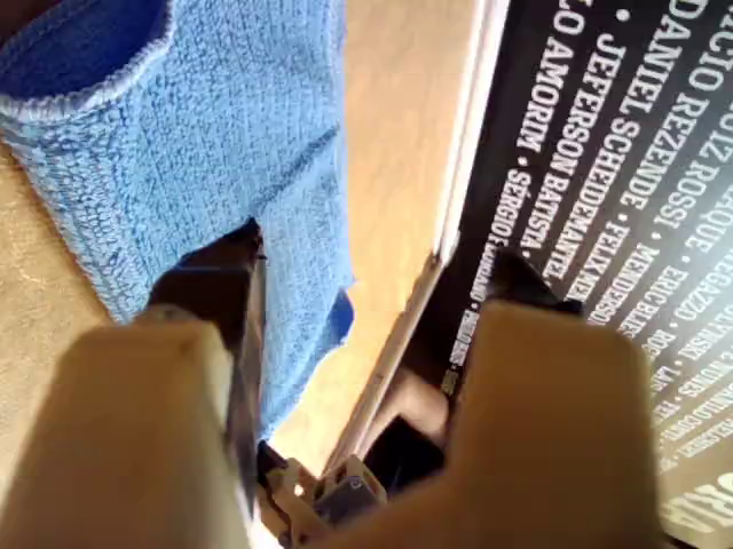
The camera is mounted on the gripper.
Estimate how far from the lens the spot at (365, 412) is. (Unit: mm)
Approximately 719 millimetres

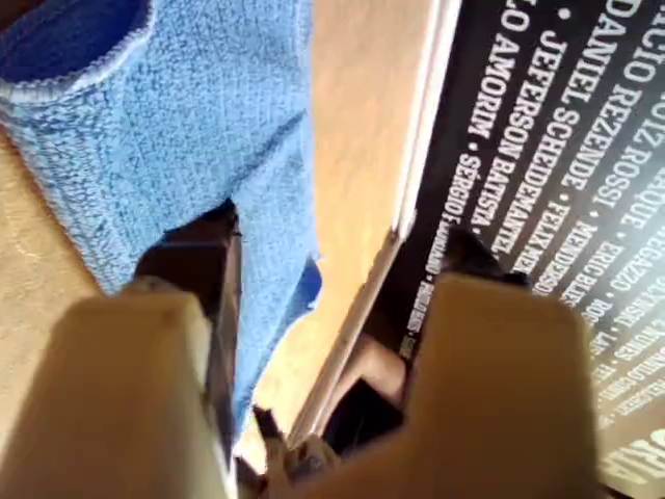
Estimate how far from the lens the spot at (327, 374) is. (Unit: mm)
Approximately 717 millimetres

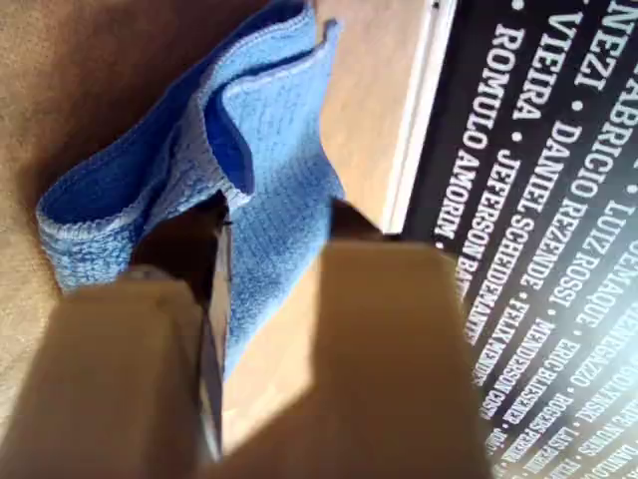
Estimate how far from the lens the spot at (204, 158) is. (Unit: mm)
Approximately 125 millimetres

